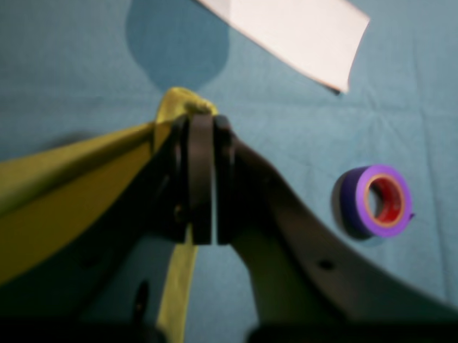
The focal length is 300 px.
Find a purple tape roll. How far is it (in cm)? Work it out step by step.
Pixel: (378, 178)
Edge pixels: (370, 166), (382, 236)
Apparent size = sqrt((382 - 370)^2 + (236 - 166)^2) = 71 px
Actual size: about 4.8 cm
Distance = focal length * actual size / apparent size = 300 * 4.8 / 71 = 20.3 cm
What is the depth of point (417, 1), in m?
0.268
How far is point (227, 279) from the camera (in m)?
0.173
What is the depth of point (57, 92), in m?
0.154
